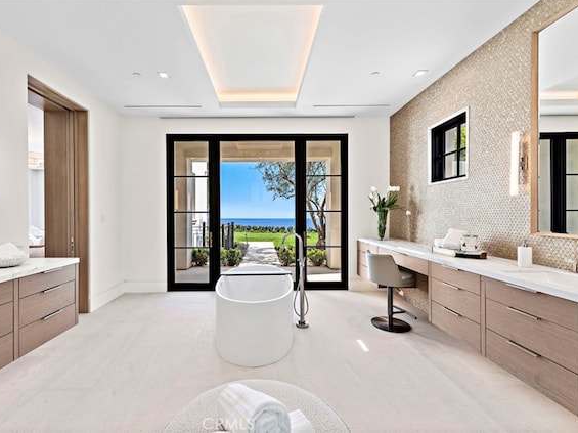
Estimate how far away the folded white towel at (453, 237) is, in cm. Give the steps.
Edges: (458, 229), (449, 249)
True span ≈ 20.3 cm
Span in the image = √((458 − 449)² + (249 − 229)²) = 22 px
Focal length ≈ 290 px
Distance = focal length × true span / span in the image = 290 × 20.3 / 22 = 267.6 cm
